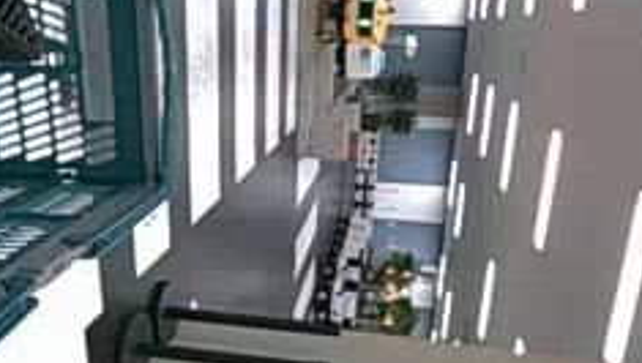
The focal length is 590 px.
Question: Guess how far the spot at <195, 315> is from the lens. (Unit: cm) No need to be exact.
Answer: Approx. 286 cm.

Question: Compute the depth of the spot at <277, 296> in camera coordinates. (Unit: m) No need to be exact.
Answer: Approx. 6.13 m.

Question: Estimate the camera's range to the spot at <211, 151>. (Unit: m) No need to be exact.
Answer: Approx. 3.55 m.

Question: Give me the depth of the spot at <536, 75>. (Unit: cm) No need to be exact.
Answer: Approx. 742 cm.

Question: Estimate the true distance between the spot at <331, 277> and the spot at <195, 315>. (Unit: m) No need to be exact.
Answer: Approx. 7.34 m.

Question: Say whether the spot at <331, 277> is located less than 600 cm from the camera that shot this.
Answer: No.

